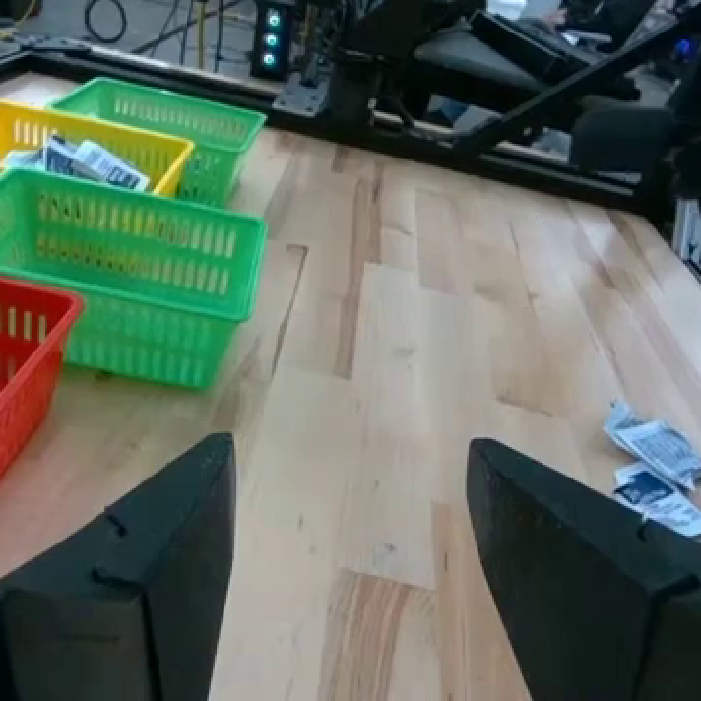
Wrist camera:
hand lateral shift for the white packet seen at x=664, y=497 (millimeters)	right 188
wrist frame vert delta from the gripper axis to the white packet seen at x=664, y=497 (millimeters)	down 138
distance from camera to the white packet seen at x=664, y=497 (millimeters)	347
